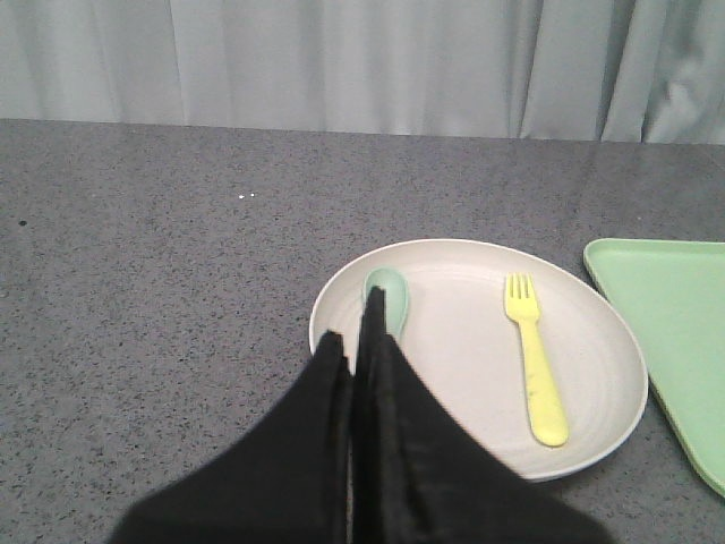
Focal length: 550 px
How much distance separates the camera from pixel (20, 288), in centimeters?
44.6 cm
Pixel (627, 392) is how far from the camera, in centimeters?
35.7 cm
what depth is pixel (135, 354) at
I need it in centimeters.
39.3 cm
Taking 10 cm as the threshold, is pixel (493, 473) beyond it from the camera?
no
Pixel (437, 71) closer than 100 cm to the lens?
yes
